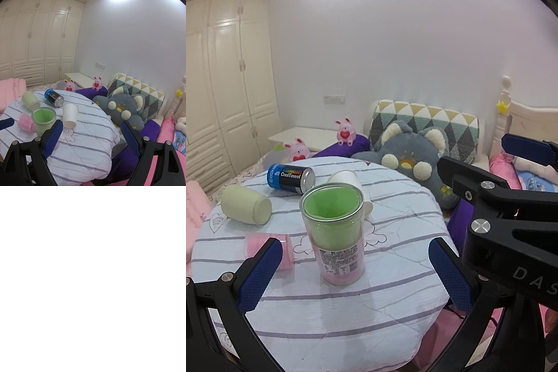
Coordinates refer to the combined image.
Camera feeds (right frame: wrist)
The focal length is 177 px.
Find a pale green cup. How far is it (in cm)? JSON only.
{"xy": [246, 203], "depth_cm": 29.7}
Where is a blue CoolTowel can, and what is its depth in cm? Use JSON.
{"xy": [291, 179], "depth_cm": 37.6}
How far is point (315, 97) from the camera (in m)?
1.46
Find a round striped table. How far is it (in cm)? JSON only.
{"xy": [329, 309], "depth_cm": 19.0}
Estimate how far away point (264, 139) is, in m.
1.86
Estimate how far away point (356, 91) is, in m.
1.20
